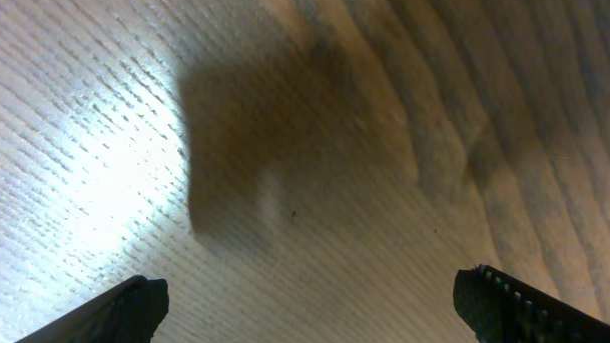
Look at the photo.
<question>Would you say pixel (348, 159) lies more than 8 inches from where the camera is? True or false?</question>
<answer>False</answer>
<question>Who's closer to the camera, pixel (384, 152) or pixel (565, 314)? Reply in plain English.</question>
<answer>Pixel (565, 314), by the look of it.</answer>
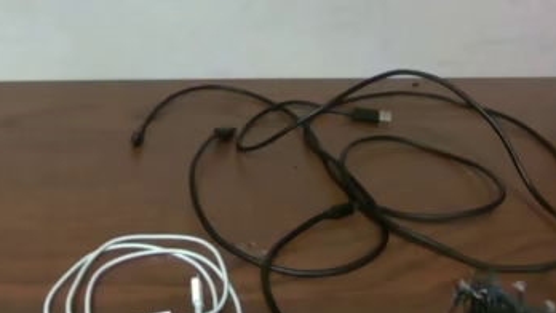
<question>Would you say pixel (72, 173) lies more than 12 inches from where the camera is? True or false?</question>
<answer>True</answer>
